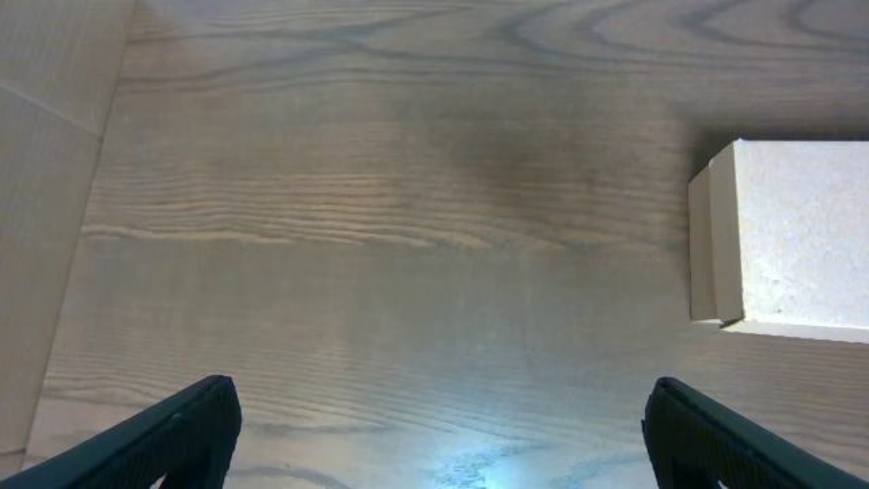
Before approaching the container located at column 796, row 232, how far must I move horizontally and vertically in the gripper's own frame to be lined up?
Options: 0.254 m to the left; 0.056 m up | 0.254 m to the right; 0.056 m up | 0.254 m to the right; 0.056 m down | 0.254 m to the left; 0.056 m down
0.254 m to the right; 0.056 m down
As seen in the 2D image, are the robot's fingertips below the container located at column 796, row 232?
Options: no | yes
yes
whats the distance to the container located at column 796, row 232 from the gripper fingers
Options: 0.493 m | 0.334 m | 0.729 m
0.334 m
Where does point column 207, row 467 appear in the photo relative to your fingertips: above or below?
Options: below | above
below
